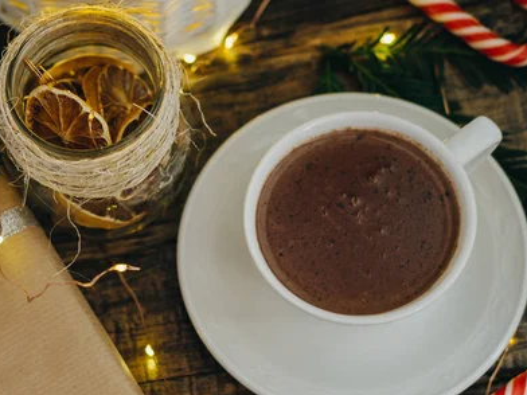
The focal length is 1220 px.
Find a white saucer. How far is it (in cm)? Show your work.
Position in the image: (347, 351)
Opposite edges: (178, 251), (511, 332)
Apparent span = sqrt((511 - 178)**2 + (332 - 251)**2) = 343 px
Actual span ~ 14.9 cm
Distance from the camera = focal length * actual span / apparent span = 1220 * 14.9 / 343 = 53.0 cm
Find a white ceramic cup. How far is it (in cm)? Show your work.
Position in the image: (438, 149)
Opposite edges: (248, 241), (498, 144)
Apparent span = sqrt((498 - 248)**2 + (241 - 144)**2) = 268 px
Actual span ~ 10.8 cm
Distance from the camera = focal length * actual span / apparent span = 1220 * 10.8 / 268 = 49.2 cm
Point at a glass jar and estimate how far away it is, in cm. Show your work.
Position in the image: (151, 69)
Opposite edges: (75, 10), (129, 233)
Apparent span = sqrt((129 - 75)**2 + (233 - 10)**2) = 229 px
Actual span ~ 9.5 cm
Distance from the camera = focal length * actual span / apparent span = 1220 * 9.5 / 229 = 50.6 cm
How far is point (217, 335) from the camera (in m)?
0.532
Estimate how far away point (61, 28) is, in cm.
49.1
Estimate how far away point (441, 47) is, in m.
0.573
